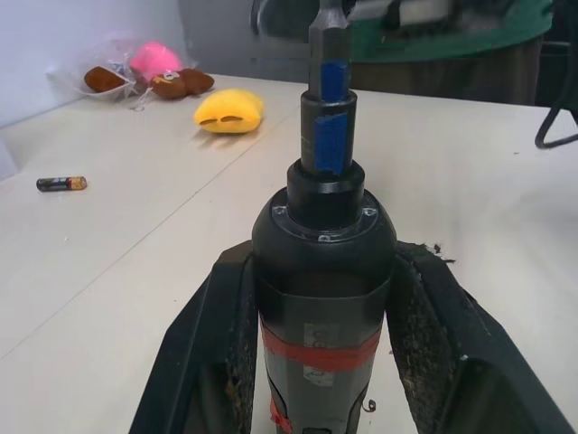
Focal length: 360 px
How far do you reckon pixel (172, 69) is from pixel (366, 367)?
Options: 142.7 cm | 73.0 cm
=> 73.0 cm
hey which is further back, pixel (316, 251) or pixel (505, 240)
Options: pixel (505, 240) | pixel (316, 251)
=> pixel (505, 240)
What's the z-distance of pixel (139, 74) from the camera?
Options: 67.8 cm | 24.5 cm | 40.7 cm
=> 67.8 cm
Measure pixel (312, 177) to pixel (126, 48), straight line.
Options: 16.9 cm | 178.2 cm | 37.0 cm | 81.2 cm
=> 81.2 cm
